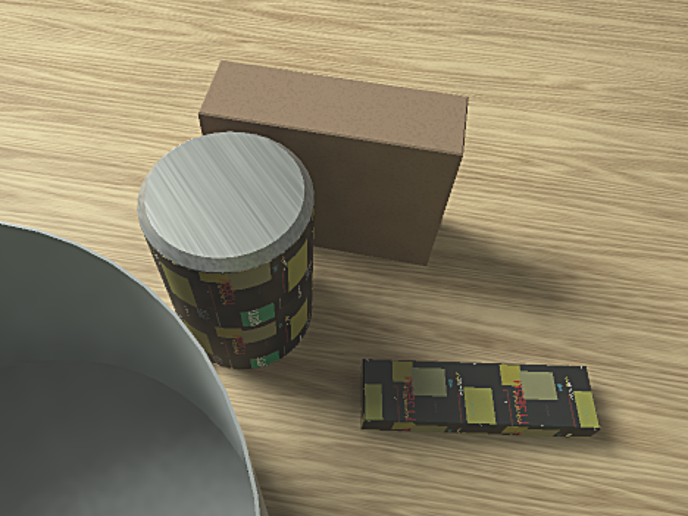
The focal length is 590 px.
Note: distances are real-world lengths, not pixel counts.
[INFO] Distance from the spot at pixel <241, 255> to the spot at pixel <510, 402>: 160 mm
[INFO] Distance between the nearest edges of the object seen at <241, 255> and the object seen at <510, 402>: 35 mm
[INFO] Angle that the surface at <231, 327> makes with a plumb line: 0 deg
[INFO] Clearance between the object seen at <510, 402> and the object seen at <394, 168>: 66 mm
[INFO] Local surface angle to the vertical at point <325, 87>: 90 deg
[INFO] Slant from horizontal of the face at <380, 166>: 90 deg
